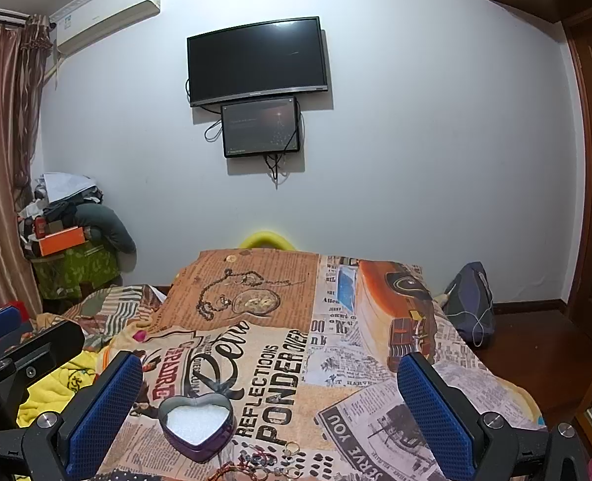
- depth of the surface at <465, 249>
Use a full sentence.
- The image puts the surface at <465, 249> at a depth of 1.57 m.
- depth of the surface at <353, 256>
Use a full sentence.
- Seen from the camera, the surface at <353, 256> lies at a depth of 1.66 m.
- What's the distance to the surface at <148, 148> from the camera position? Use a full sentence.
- In this image, the depth of the surface at <148, 148> is roughly 1.62 m.
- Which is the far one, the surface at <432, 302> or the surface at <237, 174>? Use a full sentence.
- Between the surface at <432, 302> and the surface at <237, 174>, the object deeper in the scene is the surface at <237, 174>.
